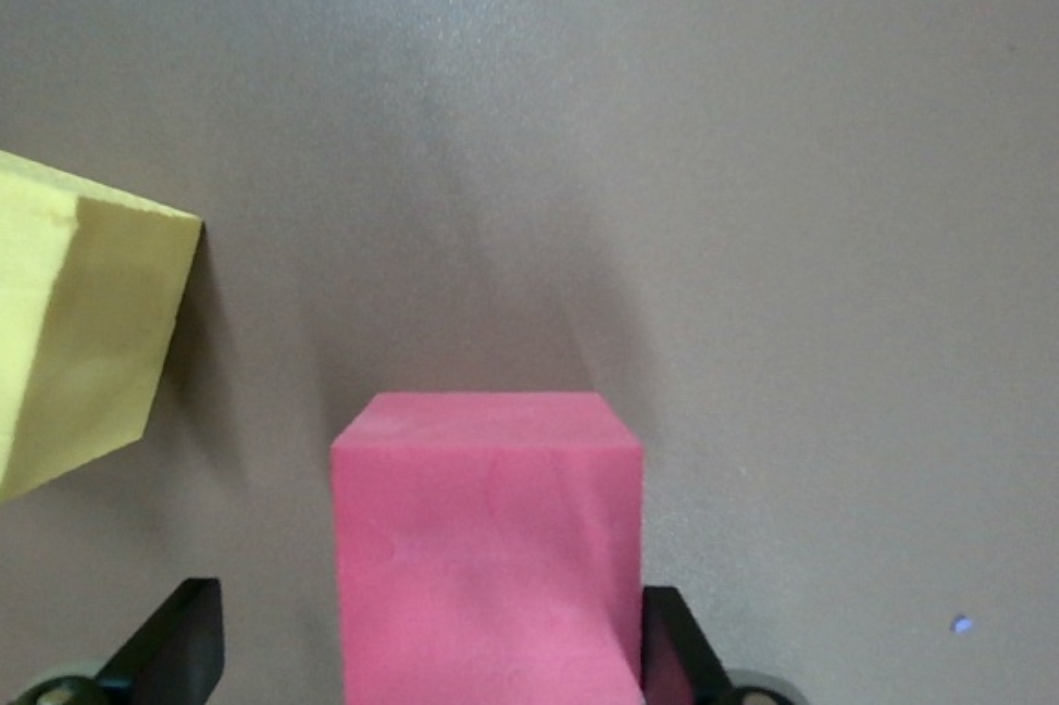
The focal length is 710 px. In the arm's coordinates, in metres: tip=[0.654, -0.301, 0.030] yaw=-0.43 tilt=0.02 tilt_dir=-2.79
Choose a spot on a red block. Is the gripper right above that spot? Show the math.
Red block: pixel (490, 562)
Spot straight below the gripper: (432, 621)
Offset right in the picture ~ 0.014 m
Offset up in the picture ~ 0.025 m
Picture right, in the arm's axes = (cos(yaw), sin(yaw)) = (cos(-0.43), sin(-0.43)) = (0.909, -0.417)
Picture up, in the arm's axes = (-sin(yaw), cos(yaw)) = (0.417, 0.909)
Move = offset right * picture right + offset up * picture up = 0.014 * (0.909, -0.417) + 0.025 * (0.417, 0.909) = (0.023, 0.017) m
New position = tip + move = (0.654, -0.301) + (0.023, 0.017) = (0.677, -0.284) m
Length of the move = sqrt(0.023**2 + 0.017**2) = 0.029 m
Lined up (within 0.02 m)? 0.029 >= 0.02, so no
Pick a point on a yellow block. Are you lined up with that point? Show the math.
Yellow block: pixel (22, 336)
Spot straight below the gripper: (432, 621)
Offset right in the picture ~ -0.076 m
Offset up in the picture ~ 0.069 m
Picture right, in the arm's axes = (cos(yaw), sin(yaw)) = (cos(-0.43), sin(-0.43)) = (0.909, -0.417)
Picture up, in the arm's axes = (-sin(yaw), cos(yaw)) = (0.417, 0.909)
Move = offset right * picture right + offset up * picture up = -0.076 * (0.909, -0.417) + 0.069 * (0.417, 0.909) = (-0.040, 0.094) m
New position = tip + move = (0.654, -0.301) + (-0.040, 0.094) = (0.614, -0.207) m
Length of the move = sqrt((-0.040)**2 + 0.094**2) = 0.102 m
Lined up (within 0.02 m)? 0.102 >= 0.02, so no
